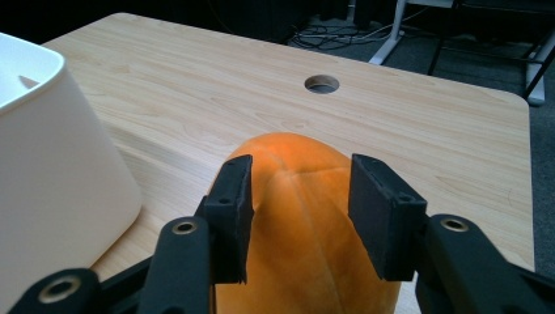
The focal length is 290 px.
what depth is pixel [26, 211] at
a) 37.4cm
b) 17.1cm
b)
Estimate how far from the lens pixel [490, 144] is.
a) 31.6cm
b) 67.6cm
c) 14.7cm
a)
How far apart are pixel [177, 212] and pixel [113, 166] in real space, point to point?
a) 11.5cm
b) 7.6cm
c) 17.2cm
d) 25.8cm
b)
